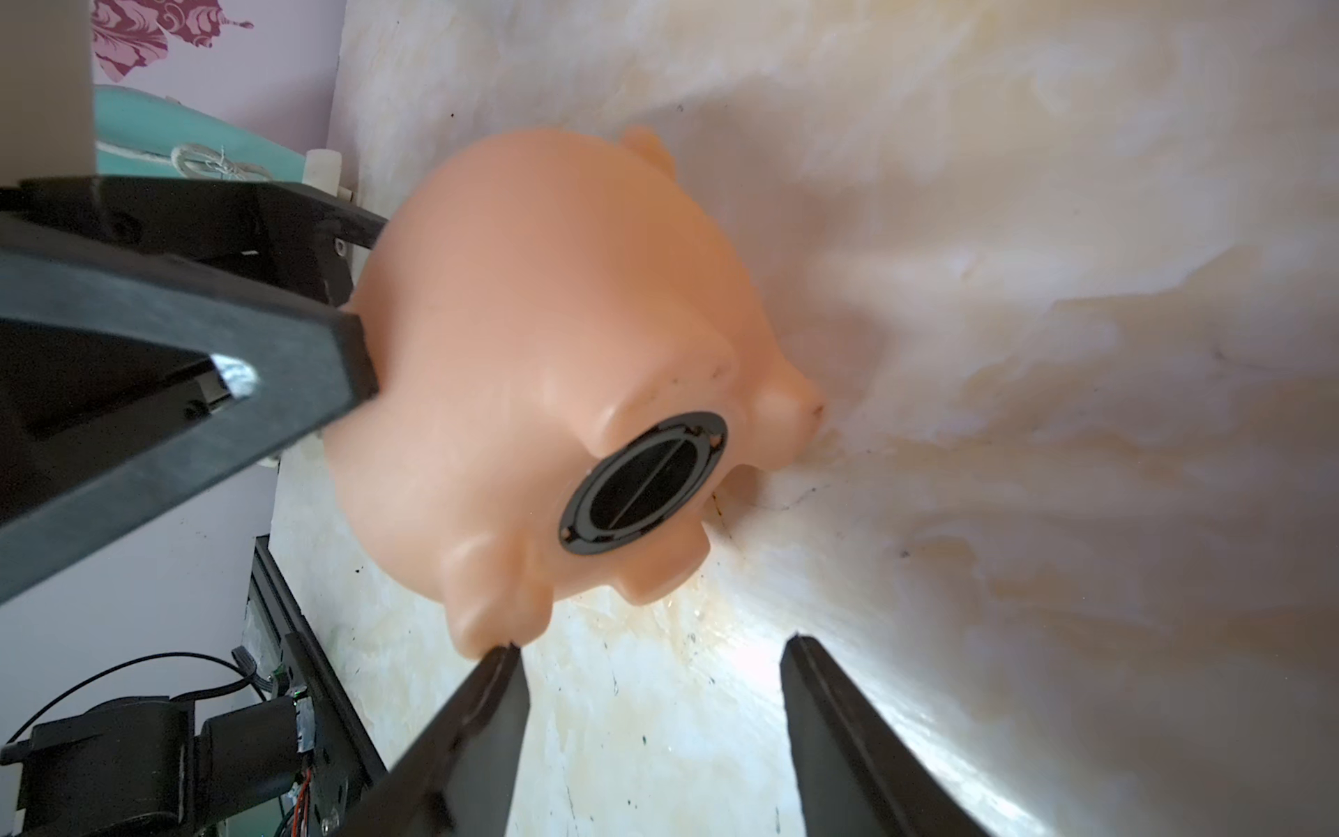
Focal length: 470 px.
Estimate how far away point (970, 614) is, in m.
0.111
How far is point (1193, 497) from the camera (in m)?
0.090
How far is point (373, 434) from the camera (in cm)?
9.0
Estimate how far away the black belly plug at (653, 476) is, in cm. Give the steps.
Physical span ≈ 4.3 cm
Opposite edges: (559, 540), (726, 429)
Span in the image = √((726 − 559)² + (540 − 429)²) = 201 px
Depth = focal length × physical span ÷ span in the image = 470 × 4.3 ÷ 201 = 10.1 cm
